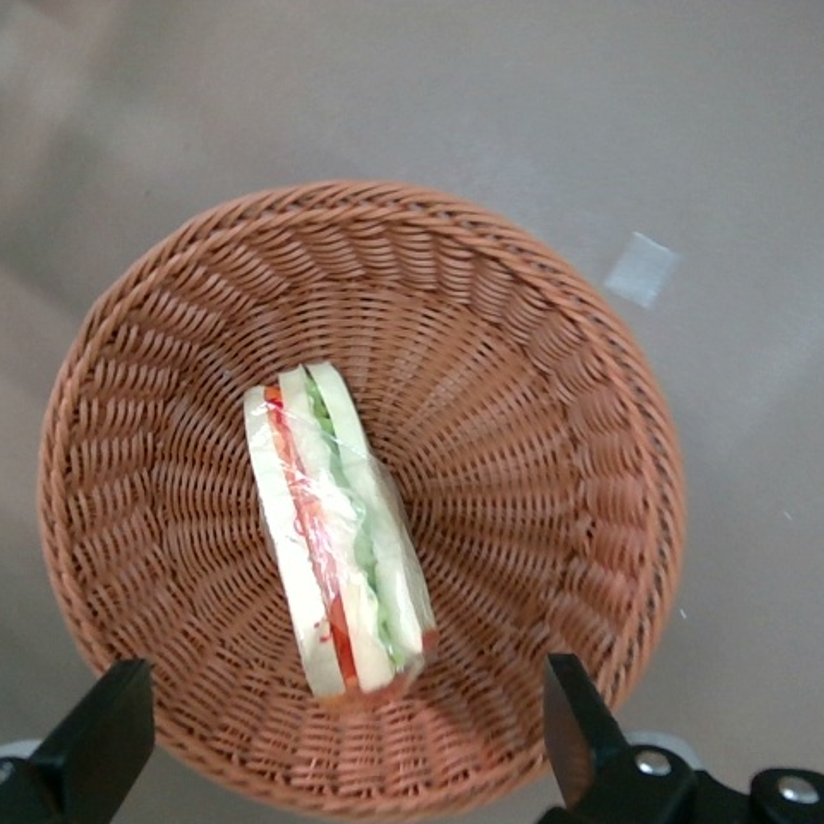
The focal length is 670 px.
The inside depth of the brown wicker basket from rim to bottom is 4.7 cm.
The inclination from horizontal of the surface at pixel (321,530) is 40 degrees.
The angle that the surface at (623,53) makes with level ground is 0 degrees.
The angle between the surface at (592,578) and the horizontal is 62 degrees.
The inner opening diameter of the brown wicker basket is 27.5 cm.
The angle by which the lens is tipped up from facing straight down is 7 degrees.
